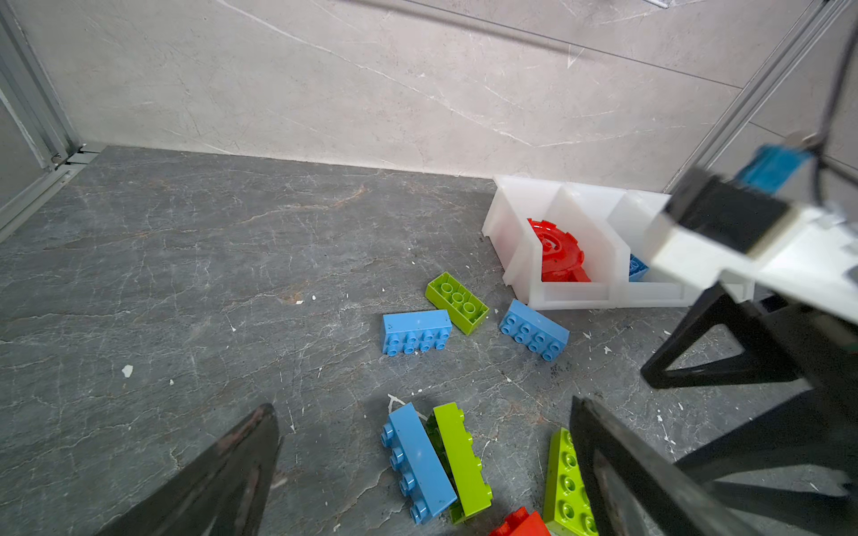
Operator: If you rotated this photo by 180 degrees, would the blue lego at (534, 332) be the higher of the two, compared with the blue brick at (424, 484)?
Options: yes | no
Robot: no
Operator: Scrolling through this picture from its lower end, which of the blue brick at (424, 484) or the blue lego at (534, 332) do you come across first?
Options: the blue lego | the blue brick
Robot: the blue brick
